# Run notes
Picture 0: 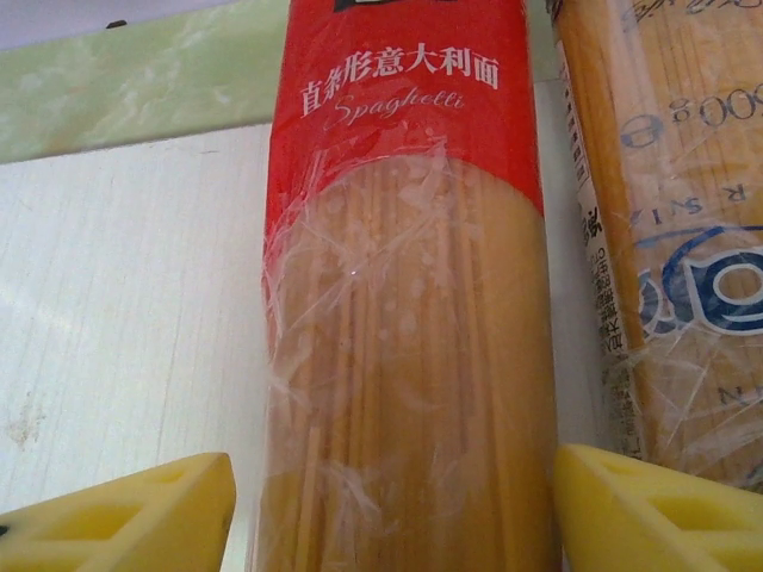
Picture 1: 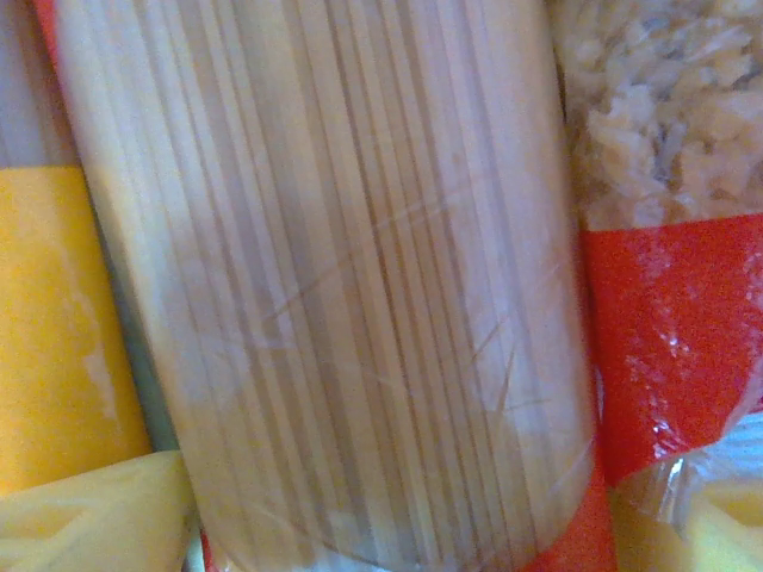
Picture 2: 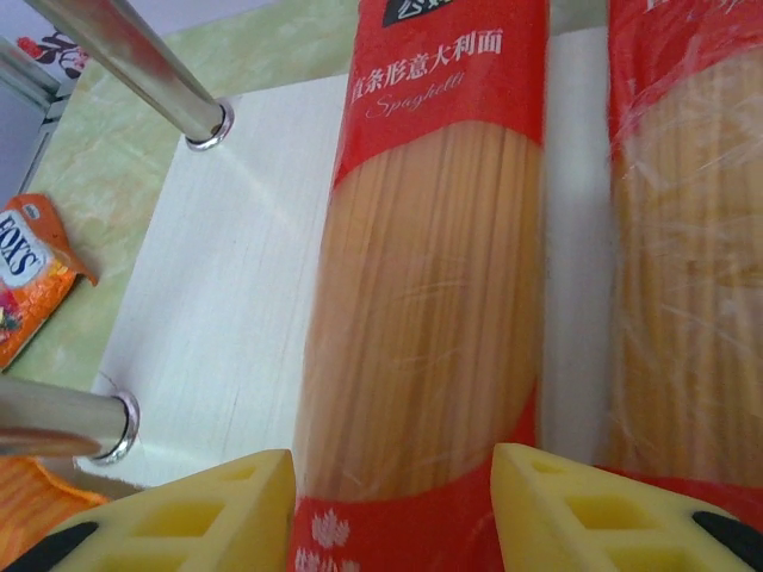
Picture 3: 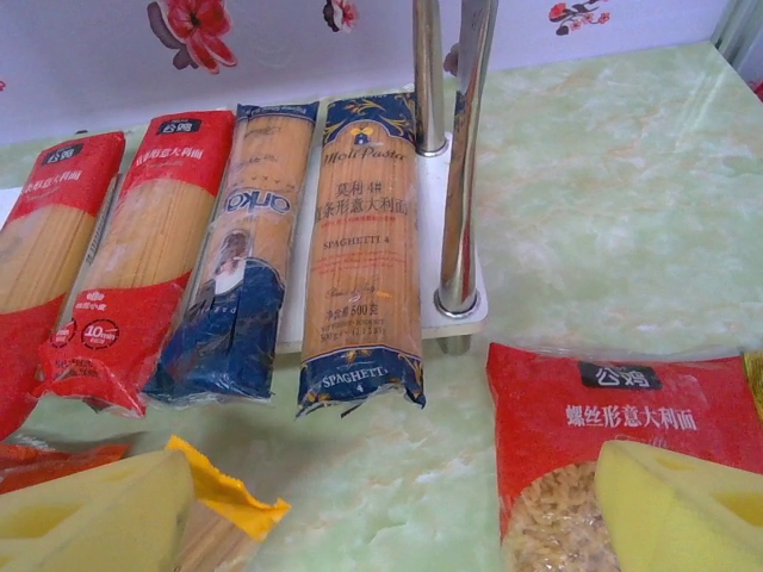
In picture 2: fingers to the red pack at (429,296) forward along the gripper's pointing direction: 1.9in
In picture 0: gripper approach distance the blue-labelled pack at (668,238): 1.1in
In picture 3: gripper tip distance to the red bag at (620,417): 9.5in
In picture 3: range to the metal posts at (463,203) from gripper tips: 6.0in
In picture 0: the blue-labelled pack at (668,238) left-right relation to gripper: right
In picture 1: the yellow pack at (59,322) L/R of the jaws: left
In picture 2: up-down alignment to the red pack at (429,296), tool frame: 0.6in up
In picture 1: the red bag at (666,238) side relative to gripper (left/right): right
